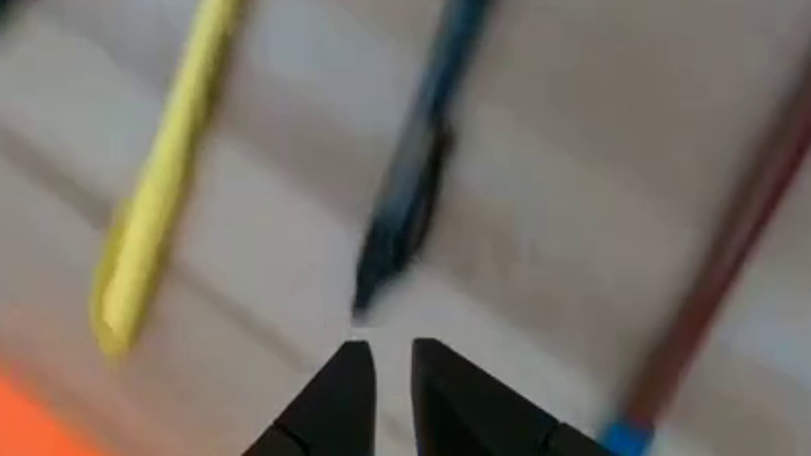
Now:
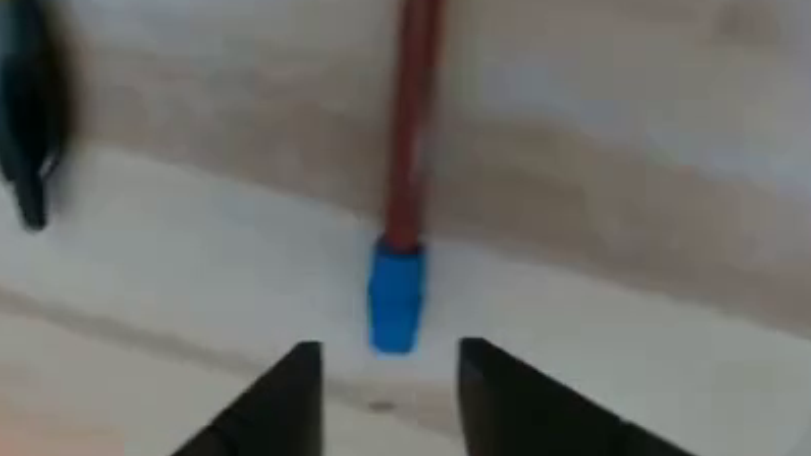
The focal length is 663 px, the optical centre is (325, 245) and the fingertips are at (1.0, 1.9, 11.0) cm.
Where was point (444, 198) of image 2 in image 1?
[682, 403]
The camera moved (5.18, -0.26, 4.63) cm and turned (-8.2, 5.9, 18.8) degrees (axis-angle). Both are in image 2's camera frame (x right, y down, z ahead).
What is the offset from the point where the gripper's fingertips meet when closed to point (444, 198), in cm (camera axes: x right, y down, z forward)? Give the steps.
Same point in image 1: (682, 403)
Lens distortion: small
Without the rotation = (682, 403) rotated by (8.2, -5.9, -18.8) degrees = (610, 197)
Disparity in x = 610 - 444 = 166 px
Pixels from centre = 610 - 325 = 285 px
Depth = (focal length * move right - pixels from centre * move ahead) / disparity = (663 * 5.18 - 285 * 4.63) / 166 = (3434.34 - 1319.55) / 166 = 2114.79 / 166 = 12.7 cm
Right of the camera = (x - centre x) * depth / focal length = (444 - 325) * 12.7 / 663 = 2.3 cm
Down from the camera = (y - centre y) * depth / focal length = (198 - 245) * 12.7 / 663 = -0.9 cm
Offset = (right, down, depth) - fingertips = (2.3, -0.9, 12.7) - (1.0, 1.9, 11.0) = (1.3, -2.8, 1.7) cm
Would closing now pinch that exact spot? no
